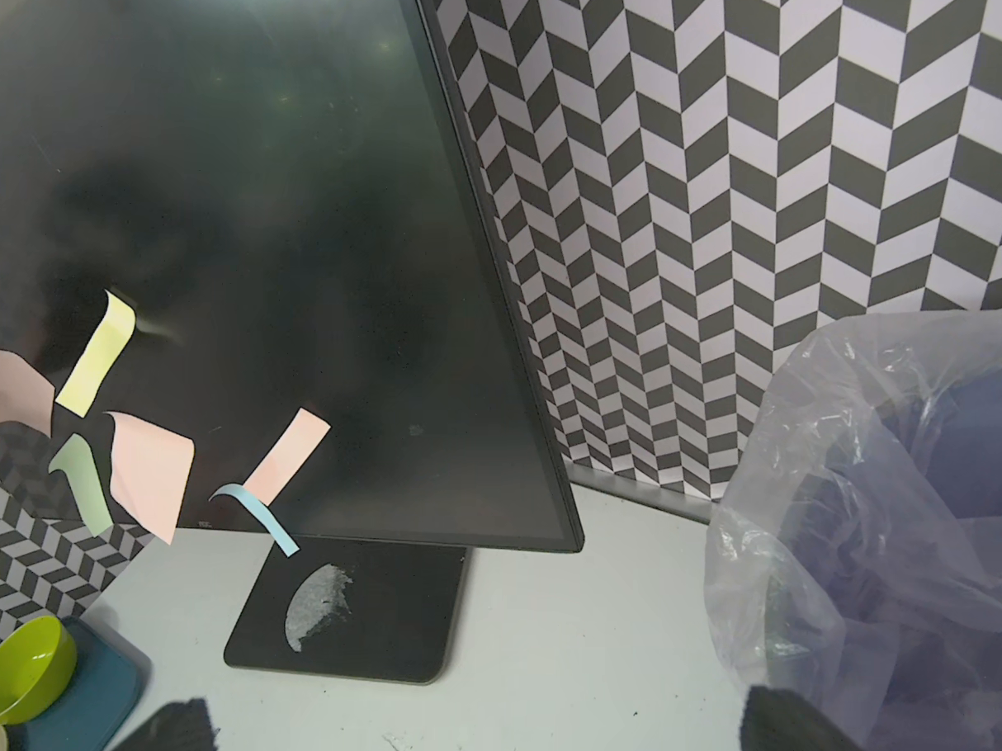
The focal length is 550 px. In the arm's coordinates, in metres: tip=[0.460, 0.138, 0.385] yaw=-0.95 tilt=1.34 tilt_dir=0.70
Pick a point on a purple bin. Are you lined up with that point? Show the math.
Purple bin: at (976, 524)
Going straight down, the gripper lands: below the image
Error right in the image: about 0.169 m
Error up in the image: about 0.092 m
Image right, in the arm's axes = (cos(yaw), sin(yaw)) = (cos(-0.95), sin(-0.95)) = (0.582, -0.813)
Image up, in the arm's axes = (-sin(yaw), cos(yaw)) = (0.813, 0.582)
Move = error right * image right + error up * image up = 0.169 * (0.582, -0.813) + 0.092 * (0.813, 0.582) = (0.173, -0.084) m
Goal = tip + move = (0.460, 0.138) + (0.173, -0.084) = (0.633, 0.054) m
Distance to move = sqrt(0.173^2 + (-0.084)^2) = 0.192 m
Lined up (within 0.02 m)? 0.192 >= 0.02, so no
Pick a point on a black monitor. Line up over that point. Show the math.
Black monitor: at (204, 165)
Going straight down, the gripper lands: below the image
Error right in the image: about -0.090 m
Error up in the image: about 0.204 m
Image right, in the arm's axes = (cos(yaw), sin(yaw)) = (cos(-0.95), sin(-0.95)) = (0.582, -0.813)
Image up, in the arm's axes = (-sin(yaw), cos(yaw)) = (0.813, 0.582)
Move = error right * image right + error up * image up = -0.090 * (0.582, -0.813) + 0.204 * (0.813, 0.582) = (0.113, 0.192) m
Goal = tip + move = (0.460, 0.138) + (0.113, 0.192) = (0.573, 0.330) m
Distance to move = sqrt(0.113^2 + 0.192^2) = 0.223 m
Already lined up (within 0.02 m)? 0.223 >= 0.02, so no
